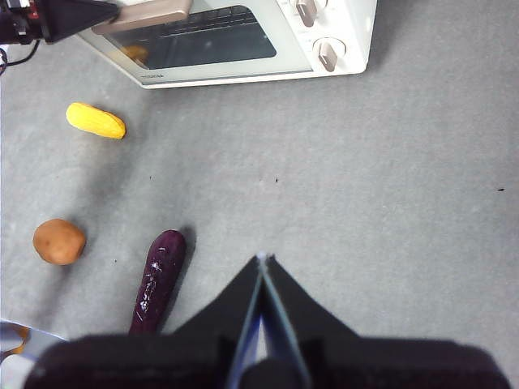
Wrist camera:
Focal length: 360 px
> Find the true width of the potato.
2.9 inches
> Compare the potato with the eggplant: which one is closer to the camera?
the eggplant
